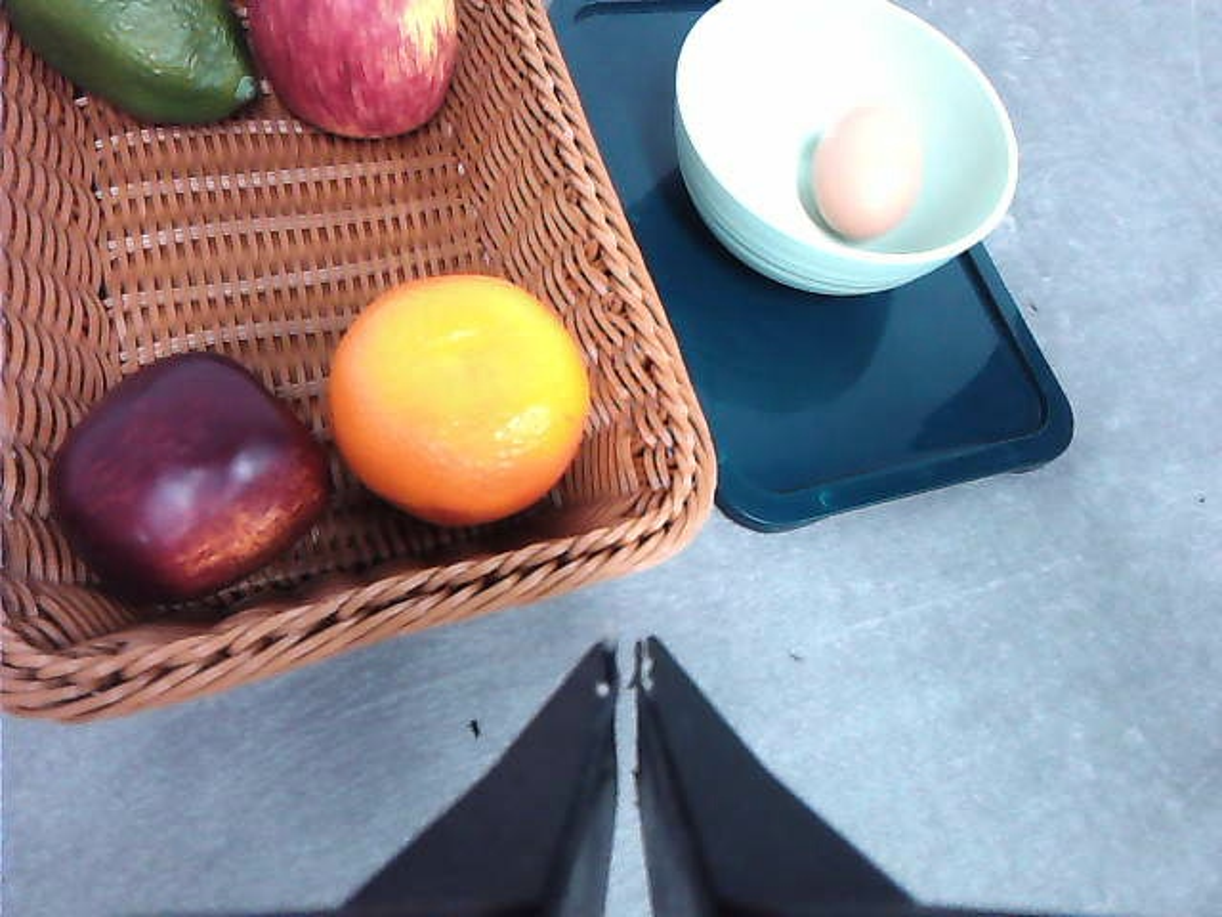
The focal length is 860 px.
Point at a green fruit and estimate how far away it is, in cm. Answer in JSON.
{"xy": [167, 58], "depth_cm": 28.6}
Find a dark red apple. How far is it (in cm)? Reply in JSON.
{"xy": [188, 478], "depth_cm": 21.5}
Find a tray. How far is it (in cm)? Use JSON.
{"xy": [854, 402], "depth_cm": 34.9}
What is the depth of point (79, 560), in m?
0.23
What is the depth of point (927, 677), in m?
0.31
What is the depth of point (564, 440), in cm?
24.9
